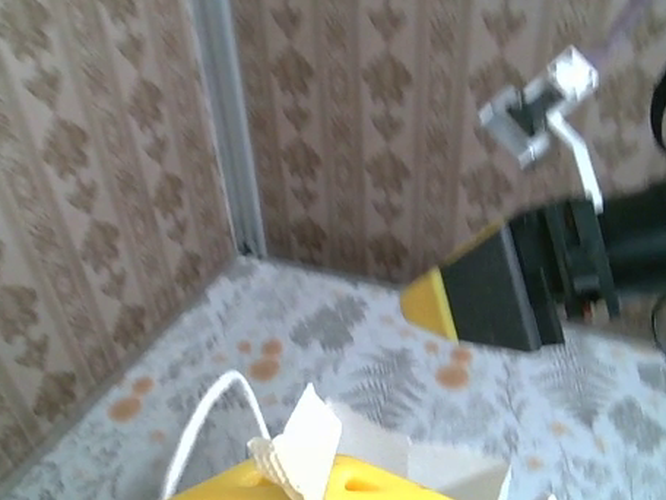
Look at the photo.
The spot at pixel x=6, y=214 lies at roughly 23.0 inches from the camera.
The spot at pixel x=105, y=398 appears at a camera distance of 27.9 inches.
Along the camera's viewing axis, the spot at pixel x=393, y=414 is 26.2 inches out.
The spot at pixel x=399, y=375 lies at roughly 28.3 inches from the camera.
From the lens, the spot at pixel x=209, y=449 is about 25.1 inches away.
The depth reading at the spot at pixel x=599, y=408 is 25.9 inches.
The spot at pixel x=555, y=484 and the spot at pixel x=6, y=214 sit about 25.1 inches from each other.
